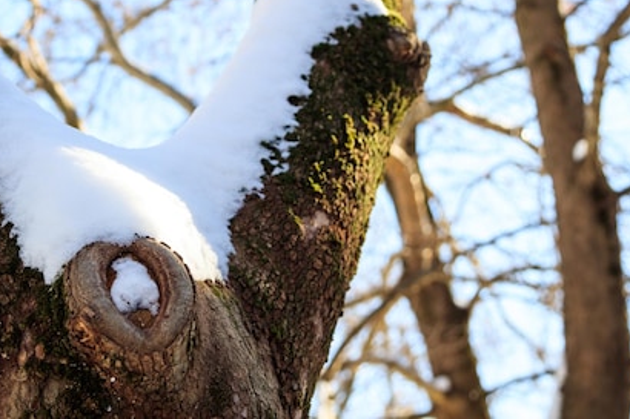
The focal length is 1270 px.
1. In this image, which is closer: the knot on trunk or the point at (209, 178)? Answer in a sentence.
Comparing the knot on trunk and the point at (209, 178), the smaller distance from the camera belongs to the knot on trunk.
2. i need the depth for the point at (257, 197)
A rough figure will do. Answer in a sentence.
The point at (257, 197) appears at a camera distance of 142 centimetres.
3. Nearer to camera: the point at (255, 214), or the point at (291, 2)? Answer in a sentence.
Between the point at (255, 214) and the point at (291, 2), the one closer to the camera is the point at (255, 214).
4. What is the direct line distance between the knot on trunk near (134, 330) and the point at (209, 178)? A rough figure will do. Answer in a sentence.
A string stretched from the knot on trunk near (134, 330) to the point at (209, 178) would measure 33 centimetres.
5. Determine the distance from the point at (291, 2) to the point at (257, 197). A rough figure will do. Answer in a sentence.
The actual distance between the point at (291, 2) and the point at (257, 197) is close to 35 centimetres.
